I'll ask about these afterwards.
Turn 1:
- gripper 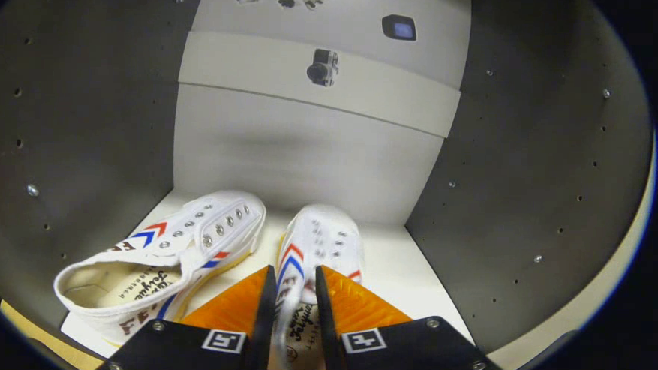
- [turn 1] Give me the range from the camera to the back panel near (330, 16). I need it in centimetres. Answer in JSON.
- {"result_cm": 20.6}
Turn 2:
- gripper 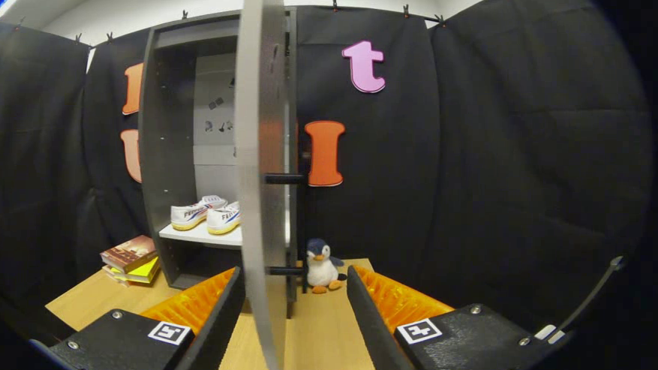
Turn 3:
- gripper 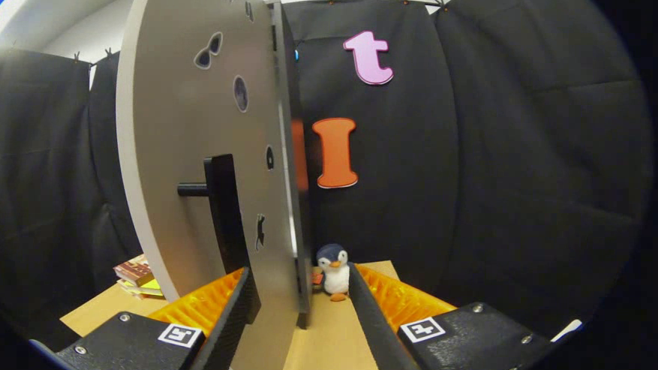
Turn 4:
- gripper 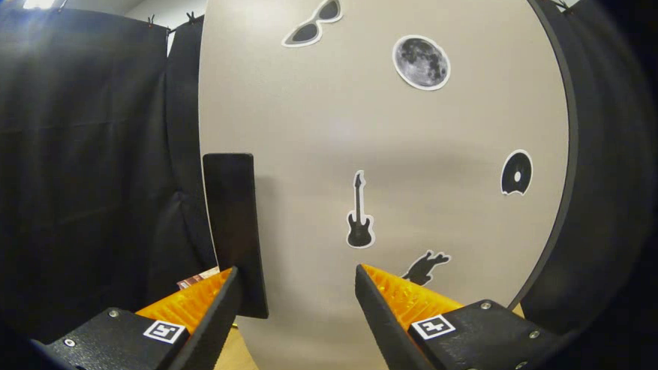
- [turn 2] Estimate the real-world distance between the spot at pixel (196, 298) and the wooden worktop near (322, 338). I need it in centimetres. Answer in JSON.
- {"result_cm": 58.9}
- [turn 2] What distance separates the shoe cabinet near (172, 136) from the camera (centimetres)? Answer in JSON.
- {"result_cm": 57.8}
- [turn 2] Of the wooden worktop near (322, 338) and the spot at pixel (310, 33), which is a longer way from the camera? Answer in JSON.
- {"result": "spot at pixel (310, 33)"}
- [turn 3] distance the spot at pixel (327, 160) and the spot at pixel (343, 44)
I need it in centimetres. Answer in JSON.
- {"result_cm": 54.5}
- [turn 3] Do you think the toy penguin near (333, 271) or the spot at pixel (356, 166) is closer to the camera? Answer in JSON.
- {"result": "toy penguin near (333, 271)"}
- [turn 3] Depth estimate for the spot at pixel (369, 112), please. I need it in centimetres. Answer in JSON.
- {"result_cm": 90.0}
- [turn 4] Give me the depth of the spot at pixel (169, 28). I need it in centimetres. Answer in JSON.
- {"result_cm": 77.8}
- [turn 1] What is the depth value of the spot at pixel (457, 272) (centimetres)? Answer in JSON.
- {"result_cm": 21.8}
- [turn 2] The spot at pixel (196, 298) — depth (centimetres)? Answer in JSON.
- {"result_cm": 10.0}
